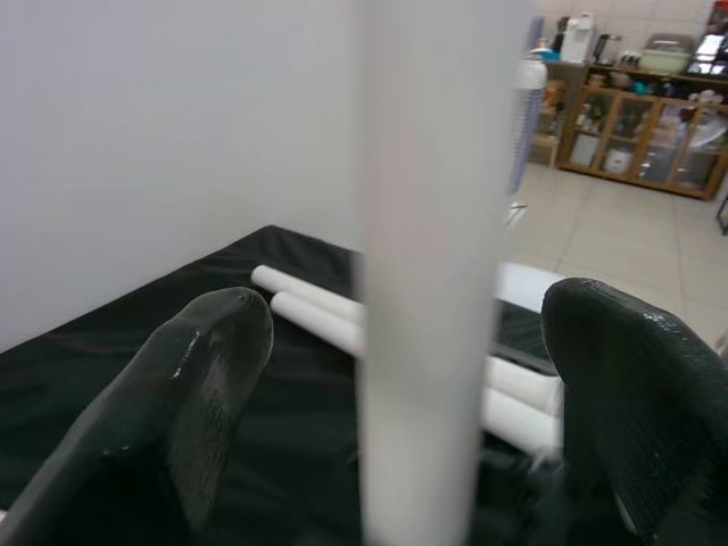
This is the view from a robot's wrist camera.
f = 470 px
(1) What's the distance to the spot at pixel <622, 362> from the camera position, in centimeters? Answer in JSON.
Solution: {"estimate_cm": 7.5}
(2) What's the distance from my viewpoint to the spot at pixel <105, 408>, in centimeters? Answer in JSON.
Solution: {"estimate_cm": 6.0}
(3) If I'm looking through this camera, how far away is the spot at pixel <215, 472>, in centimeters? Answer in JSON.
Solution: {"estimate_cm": 7.2}
